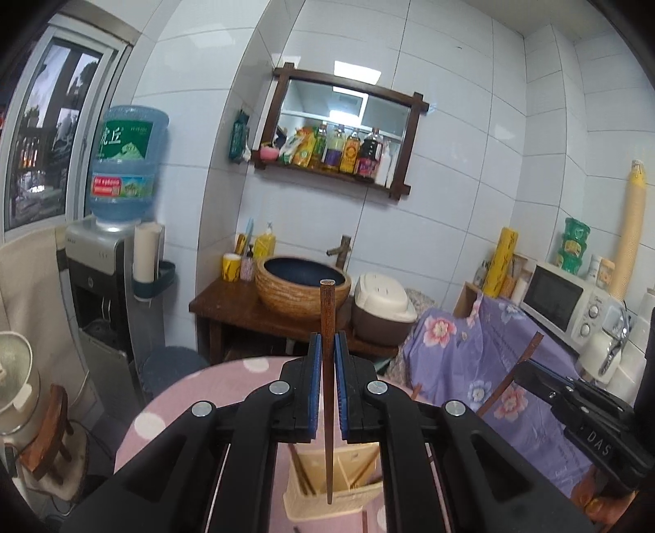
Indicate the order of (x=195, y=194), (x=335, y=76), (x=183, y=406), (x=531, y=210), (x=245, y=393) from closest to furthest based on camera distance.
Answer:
(x=183, y=406), (x=245, y=393), (x=195, y=194), (x=335, y=76), (x=531, y=210)

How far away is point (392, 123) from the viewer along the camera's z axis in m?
1.059

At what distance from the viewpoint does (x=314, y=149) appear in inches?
40.12

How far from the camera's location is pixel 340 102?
102.4cm

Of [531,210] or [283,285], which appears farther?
[531,210]

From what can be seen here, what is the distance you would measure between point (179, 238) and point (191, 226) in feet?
0.234

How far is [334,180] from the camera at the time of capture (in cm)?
114.1

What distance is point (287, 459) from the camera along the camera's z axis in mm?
382

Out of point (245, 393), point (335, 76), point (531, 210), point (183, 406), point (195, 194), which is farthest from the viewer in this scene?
point (531, 210)

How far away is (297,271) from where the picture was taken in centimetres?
112.9

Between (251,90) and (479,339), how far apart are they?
4.826 ft

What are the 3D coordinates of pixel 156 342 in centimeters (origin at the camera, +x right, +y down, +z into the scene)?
(-73.7, 28.9, 86.9)

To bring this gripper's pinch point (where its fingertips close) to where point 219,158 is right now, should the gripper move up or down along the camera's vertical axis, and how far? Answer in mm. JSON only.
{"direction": "up", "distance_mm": 460}

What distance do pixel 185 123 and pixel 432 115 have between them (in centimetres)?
114.1

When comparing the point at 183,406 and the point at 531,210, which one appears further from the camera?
the point at 531,210

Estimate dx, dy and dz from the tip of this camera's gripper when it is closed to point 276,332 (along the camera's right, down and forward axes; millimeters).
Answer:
(-178, 163, 717)

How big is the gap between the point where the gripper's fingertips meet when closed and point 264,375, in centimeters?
54.3

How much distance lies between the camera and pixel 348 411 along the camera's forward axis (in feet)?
0.219

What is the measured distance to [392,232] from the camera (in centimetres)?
122.0

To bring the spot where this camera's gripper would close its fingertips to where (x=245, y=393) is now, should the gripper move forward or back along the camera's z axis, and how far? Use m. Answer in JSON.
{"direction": "forward", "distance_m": 0.390}

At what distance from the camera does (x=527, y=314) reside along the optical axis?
0.876 metres

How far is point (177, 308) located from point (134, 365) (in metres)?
0.308

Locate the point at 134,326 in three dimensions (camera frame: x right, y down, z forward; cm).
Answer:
(-69.4, 18.5, 69.2)

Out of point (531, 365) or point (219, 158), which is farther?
point (219, 158)

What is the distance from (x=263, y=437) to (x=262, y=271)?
34.53 inches

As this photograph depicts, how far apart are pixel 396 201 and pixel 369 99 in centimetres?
54.7

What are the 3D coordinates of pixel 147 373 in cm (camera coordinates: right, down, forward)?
(-68.9, 37.5, 72.5)
